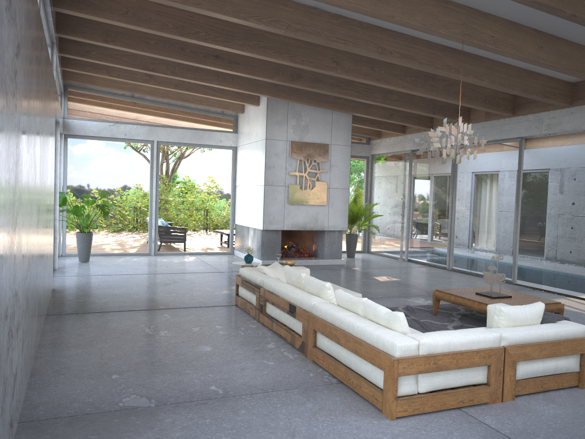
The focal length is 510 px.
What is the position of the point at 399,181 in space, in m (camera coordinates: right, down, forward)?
(2.71, -0.96, 12.84)

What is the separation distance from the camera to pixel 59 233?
11099 mm

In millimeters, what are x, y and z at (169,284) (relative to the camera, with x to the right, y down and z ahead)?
(-1997, 1052, 8219)

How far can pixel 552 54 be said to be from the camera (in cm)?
646

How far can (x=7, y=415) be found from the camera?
2688 mm

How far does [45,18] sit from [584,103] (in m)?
7.87

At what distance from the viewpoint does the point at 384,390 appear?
3.51 meters

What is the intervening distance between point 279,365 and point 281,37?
5028 mm

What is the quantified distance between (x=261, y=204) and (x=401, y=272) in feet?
10.7

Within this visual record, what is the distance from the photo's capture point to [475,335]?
374 cm

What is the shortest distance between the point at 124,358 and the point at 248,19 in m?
4.09

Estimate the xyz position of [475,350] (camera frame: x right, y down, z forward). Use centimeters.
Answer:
(133, 95, 368)

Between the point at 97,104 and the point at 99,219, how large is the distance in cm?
257

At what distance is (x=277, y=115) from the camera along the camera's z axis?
10.7 meters

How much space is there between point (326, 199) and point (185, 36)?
17.1 feet

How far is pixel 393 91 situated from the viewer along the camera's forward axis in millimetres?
9698

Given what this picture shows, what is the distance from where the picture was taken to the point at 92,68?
9689mm

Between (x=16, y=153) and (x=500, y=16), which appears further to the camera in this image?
(x=500, y=16)

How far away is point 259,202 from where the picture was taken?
1093 cm

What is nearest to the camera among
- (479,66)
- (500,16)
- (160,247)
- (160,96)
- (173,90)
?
(500,16)

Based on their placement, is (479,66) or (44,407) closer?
(44,407)

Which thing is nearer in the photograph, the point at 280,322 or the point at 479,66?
the point at 280,322

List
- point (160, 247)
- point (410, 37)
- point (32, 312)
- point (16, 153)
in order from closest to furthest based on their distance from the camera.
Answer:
1. point (16, 153)
2. point (32, 312)
3. point (410, 37)
4. point (160, 247)
